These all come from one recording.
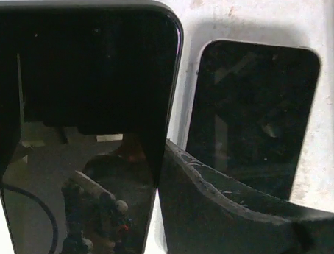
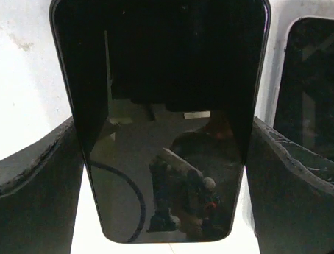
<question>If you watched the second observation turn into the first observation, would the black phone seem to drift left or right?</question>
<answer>left</answer>
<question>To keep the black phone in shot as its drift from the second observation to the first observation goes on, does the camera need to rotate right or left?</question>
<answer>left</answer>
